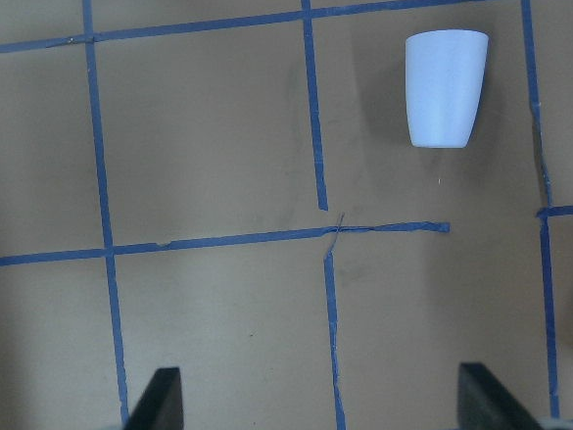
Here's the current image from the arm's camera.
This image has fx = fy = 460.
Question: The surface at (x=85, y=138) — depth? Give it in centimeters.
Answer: 50.5 cm.

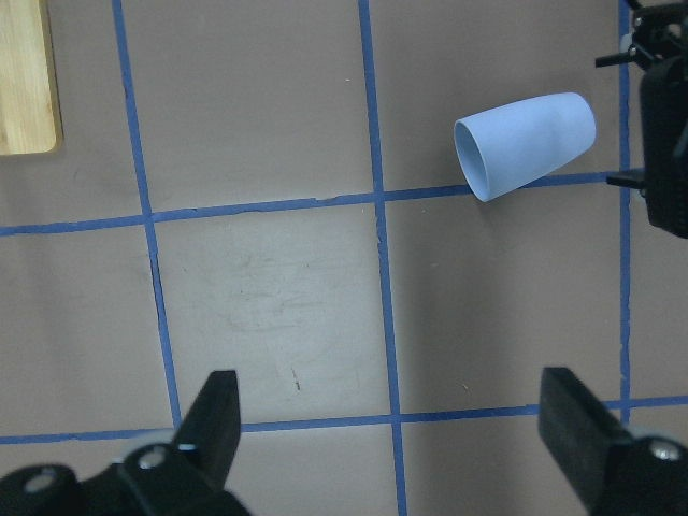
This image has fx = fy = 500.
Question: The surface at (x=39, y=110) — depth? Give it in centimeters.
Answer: 49.4 cm.

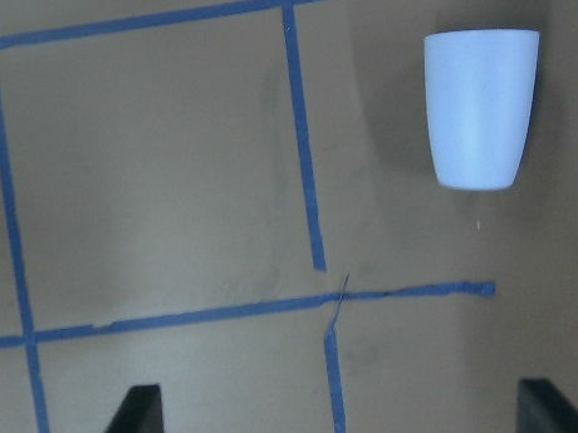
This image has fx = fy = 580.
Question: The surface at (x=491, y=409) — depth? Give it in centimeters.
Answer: 47.6 cm.

